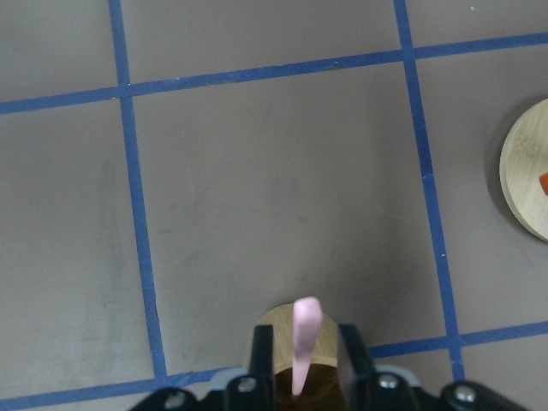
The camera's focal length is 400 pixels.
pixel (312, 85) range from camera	32.6 centimeters
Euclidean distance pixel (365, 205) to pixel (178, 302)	16.9 centimeters
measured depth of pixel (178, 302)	31.8 centimeters
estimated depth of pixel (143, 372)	31.5 centimeters
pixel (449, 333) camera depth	32.0 centimeters
